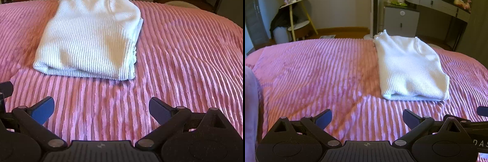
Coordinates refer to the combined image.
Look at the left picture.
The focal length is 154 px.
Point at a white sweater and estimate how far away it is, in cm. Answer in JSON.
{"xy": [88, 38], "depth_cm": 29.0}
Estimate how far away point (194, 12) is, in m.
0.419
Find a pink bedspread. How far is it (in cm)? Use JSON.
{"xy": [191, 57], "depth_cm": 30.3}
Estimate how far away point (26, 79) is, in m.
0.283
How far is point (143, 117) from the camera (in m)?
0.232
